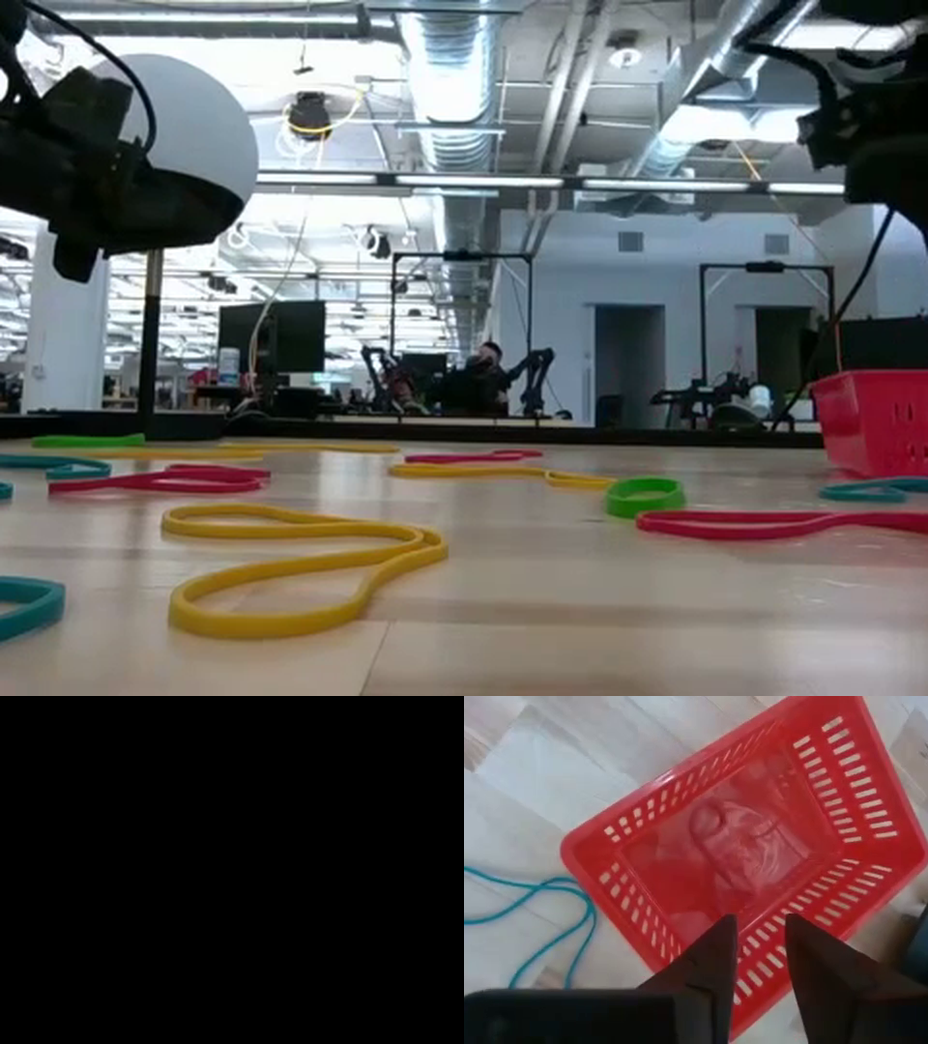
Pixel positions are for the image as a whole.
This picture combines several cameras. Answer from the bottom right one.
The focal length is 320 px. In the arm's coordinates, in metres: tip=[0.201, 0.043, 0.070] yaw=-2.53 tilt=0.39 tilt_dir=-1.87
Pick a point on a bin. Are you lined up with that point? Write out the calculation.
Bin: at (750, 856)
Going straight down, the gripper lands at: (705, 885)
Offset right in the picture: about 0.030 m
Offset up in the picture: about 0.017 m
Picture right, in the arm's axes = (cos(yaw), sin(yaw)) = (cos(-2.53), sin(-2.53)) = (-0.819, -0.574)
Picture up, in the arm's axes = (-sin(yaw), cos(yaw)) = (0.574, -0.819)
Move = offset right * picture right + offset up * picture up = 0.030 * (-0.819, -0.574) + 0.017 * (0.574, -0.819) = (-0.015, -0.031) m
Goal = tip + move = (0.201, 0.043) + (-0.015, -0.031) = (0.186, 0.012) m
Length of the move = sqrt((-0.015)^2 + (-0.031)^2) = 0.034 m
Lined up (within 0.02 m)? 0.034 >= 0.02, so no
